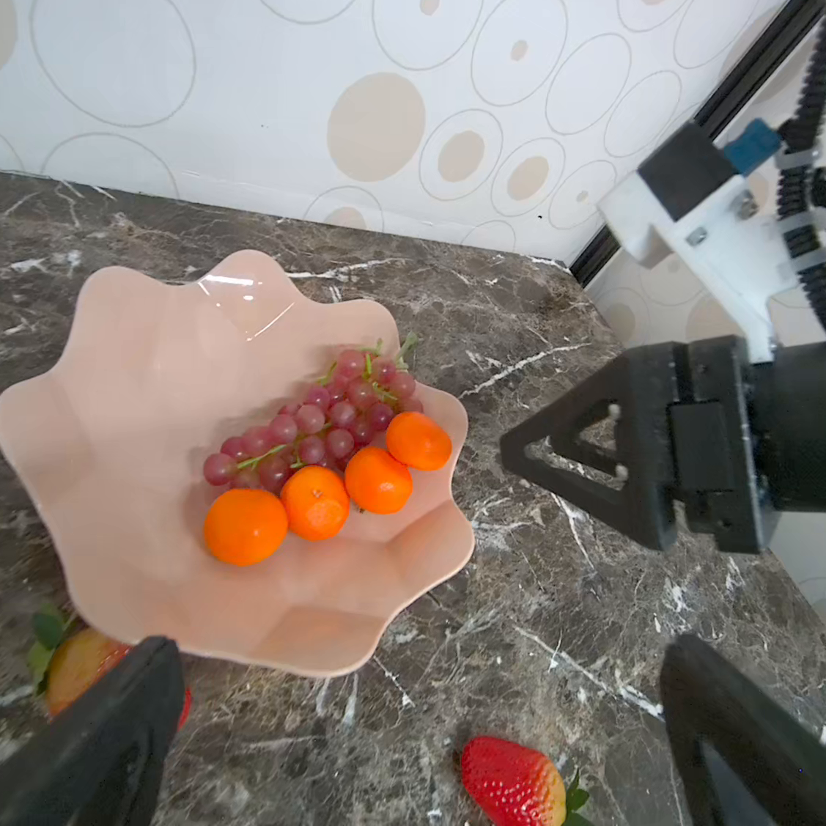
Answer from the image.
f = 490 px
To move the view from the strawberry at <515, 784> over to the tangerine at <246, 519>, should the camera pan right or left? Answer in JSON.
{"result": "left"}
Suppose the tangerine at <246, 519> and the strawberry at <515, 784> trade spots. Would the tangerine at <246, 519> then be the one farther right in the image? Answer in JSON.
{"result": "yes"}
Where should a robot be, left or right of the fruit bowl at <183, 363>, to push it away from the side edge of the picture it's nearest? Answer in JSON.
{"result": "left"}
